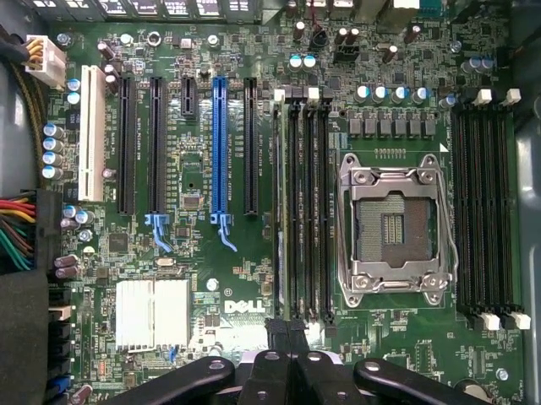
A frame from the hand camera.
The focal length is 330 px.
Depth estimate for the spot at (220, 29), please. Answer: Maybe 23 cm.
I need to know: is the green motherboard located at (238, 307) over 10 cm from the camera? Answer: Yes.
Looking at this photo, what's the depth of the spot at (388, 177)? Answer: Maybe 22 cm.
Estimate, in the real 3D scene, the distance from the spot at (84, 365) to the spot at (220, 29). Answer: Just about 24 cm.
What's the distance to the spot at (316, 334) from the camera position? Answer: I'd say 22 cm.
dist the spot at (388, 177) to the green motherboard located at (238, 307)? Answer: About 13 cm apart.
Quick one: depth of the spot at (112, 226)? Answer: Its depth is about 22 cm.
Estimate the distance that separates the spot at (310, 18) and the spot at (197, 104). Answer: My estimate is 10 cm.
